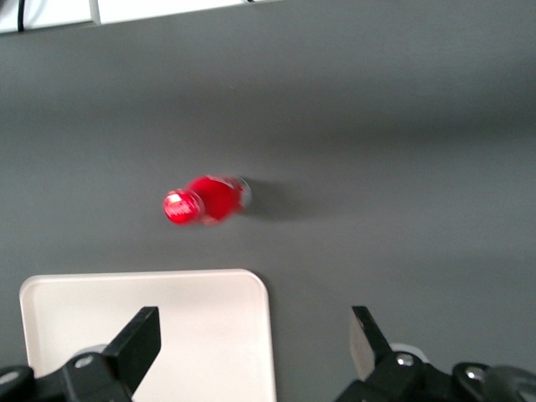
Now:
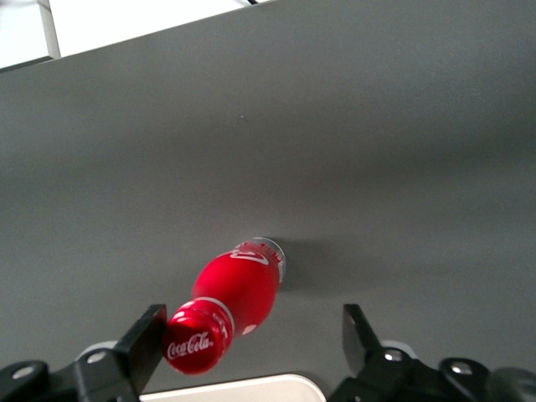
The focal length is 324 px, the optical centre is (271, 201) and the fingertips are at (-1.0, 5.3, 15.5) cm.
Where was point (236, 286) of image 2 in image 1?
[207, 190]
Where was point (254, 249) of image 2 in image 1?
[225, 178]
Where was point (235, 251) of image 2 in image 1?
[212, 176]
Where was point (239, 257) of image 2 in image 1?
[214, 179]
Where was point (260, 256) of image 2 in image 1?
[228, 182]
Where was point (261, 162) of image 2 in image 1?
[242, 122]
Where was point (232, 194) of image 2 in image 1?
[218, 142]
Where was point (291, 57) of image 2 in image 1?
[273, 47]
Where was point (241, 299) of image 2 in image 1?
[211, 200]
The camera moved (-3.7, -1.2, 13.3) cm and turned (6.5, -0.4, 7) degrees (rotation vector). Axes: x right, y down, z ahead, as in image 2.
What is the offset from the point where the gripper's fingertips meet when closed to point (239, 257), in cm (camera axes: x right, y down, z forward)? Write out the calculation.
Match in image 1: (214, 179)
Lens distortion: small
With the camera's turn undone = (214, 179) rotated by (-6.5, 0.4, -7) degrees = (216, 223)
Parallax in y = 223 - 257 = -34 px
Pixels from centre = 223 - 201 = 22 px
Depth = (focal length * move down - pixels from centre * move ahead) / parallax = (324 * (-1.2) - 22 * 13.3) / (-34) = (-388.8 - 292.6) / (-34) = -681.4 / (-34) = 20.0 cm
Right of the camera = (x - centre x) * depth / focal length = (239 - 271) * 20.0 / 324 = -2.0 cm
Down from the camera = (y - centre y) * depth / focal length = (257 - 201) * 20.0 / 324 = 3.5 cm
Offset = (right, down, depth) - fingertips = (-2.0, 3.5, 20.0) - (-1.0, 5.3, 15.5) = (-1.0, -1.8, 4.5) cm
Between the fingers? no
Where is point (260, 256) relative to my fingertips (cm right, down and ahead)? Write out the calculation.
Match in image 1: (228, 182)
Lens distortion: small
With the camera's turn undone = (228, 182) rotated by (-6.5, 0.4, -7) degrees = (231, 224)
Parallax in y = 224 - 256 = -32 px
Pixels from centre = 224 - 201 = 23 px
Depth = (focal length * move down - pixels from centre * move ahead) / parallax = (324 * (-1.2) - 23 * 13.3) / (-32) = (-388.8 - 305.9) / (-32) = -694.7 / (-32) = 21.7 cm
Right of the camera = (x - centre x) * depth / focal length = (260 - 271) * 21.7 / 324 = -0.7 cm
Down from the camera = (y - centre y) * depth / focal length = (256 - 201) * 21.7 / 324 = 3.7 cm
Offset = (right, down, depth) - fingertips = (-0.7, 3.7, 21.7) - (-1.0, 5.3, 15.5) = (0.3, -1.6, 6.2) cm
Between the fingers? no
